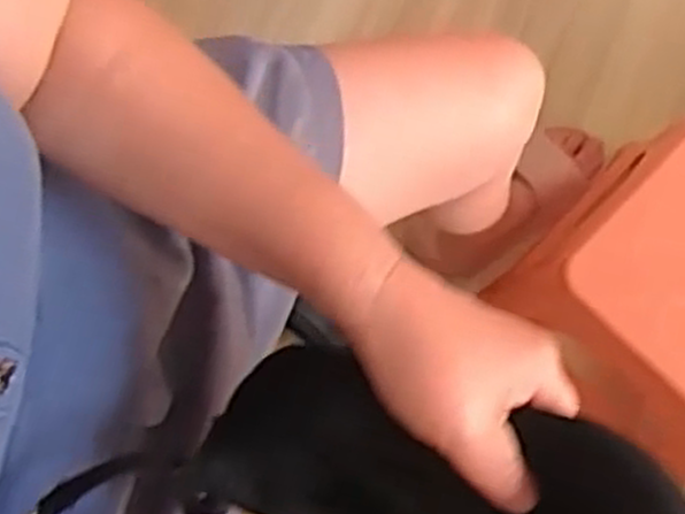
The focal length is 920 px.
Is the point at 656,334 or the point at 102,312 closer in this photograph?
the point at 102,312

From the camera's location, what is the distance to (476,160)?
2.037ft

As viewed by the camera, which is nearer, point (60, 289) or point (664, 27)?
point (60, 289)

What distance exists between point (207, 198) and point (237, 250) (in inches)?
0.95

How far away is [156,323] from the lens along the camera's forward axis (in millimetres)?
450

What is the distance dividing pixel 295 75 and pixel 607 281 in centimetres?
33.8

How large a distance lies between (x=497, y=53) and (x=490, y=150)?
0.066 meters

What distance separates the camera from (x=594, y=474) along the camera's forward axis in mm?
357

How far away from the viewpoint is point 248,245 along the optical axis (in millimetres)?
363

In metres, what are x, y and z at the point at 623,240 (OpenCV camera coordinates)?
(0.234, -0.013, 0.754)

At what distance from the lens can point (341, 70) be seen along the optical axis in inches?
22.44

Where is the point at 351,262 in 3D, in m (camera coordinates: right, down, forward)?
(0.003, 0.002, 0.346)

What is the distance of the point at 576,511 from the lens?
36.7cm

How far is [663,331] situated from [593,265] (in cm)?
8.1

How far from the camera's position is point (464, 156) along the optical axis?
613mm

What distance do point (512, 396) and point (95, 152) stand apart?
0.619 ft

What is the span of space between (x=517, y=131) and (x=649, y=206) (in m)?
0.194

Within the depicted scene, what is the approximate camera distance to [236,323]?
0.497 meters

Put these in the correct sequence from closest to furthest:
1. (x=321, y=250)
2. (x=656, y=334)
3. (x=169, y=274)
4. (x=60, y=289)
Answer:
1. (x=321, y=250)
2. (x=60, y=289)
3. (x=169, y=274)
4. (x=656, y=334)

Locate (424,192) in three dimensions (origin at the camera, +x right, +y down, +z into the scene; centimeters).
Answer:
(5.5, -4.3, 61.4)

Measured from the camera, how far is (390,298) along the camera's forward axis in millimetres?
344

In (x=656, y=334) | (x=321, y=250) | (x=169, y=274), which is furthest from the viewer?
(x=656, y=334)

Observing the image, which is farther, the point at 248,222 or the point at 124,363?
the point at 124,363
